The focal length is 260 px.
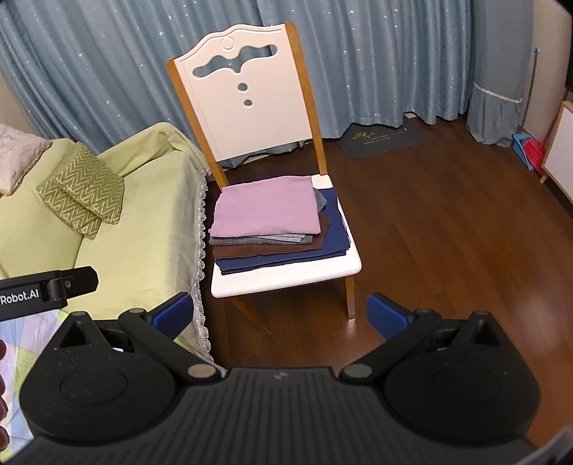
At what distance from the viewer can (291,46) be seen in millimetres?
597

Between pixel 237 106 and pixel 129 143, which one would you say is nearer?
pixel 237 106

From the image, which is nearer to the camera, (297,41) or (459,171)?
(297,41)

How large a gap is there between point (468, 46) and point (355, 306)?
1.808 metres

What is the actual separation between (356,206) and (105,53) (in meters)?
1.603

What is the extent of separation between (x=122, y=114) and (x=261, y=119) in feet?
3.718

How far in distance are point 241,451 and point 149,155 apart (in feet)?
5.038

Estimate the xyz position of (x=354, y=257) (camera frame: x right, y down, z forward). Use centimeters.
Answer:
(18.9, 6.4, 66.6)

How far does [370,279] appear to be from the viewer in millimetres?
1051

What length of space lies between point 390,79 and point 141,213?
1.583 meters

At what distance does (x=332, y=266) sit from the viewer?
66.9 centimetres

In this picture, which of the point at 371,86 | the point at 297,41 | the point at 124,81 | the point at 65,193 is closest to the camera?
the point at 297,41

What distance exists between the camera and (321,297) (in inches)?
41.75

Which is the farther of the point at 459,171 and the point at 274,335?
the point at 459,171

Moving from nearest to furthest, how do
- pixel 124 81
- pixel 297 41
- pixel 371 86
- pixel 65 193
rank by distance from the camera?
1. pixel 297 41
2. pixel 65 193
3. pixel 124 81
4. pixel 371 86

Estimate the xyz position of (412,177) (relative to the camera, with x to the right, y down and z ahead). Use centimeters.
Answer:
(73.0, -30.2, 133.6)

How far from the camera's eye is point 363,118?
1.635 m

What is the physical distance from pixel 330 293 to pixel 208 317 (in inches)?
21.45

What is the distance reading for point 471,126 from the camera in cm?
141.7

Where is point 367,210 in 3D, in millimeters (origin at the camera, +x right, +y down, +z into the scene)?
(429, -108, 1272)

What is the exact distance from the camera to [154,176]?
1.211 m

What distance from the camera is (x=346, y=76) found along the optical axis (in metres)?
1.393

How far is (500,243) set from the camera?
0.958m
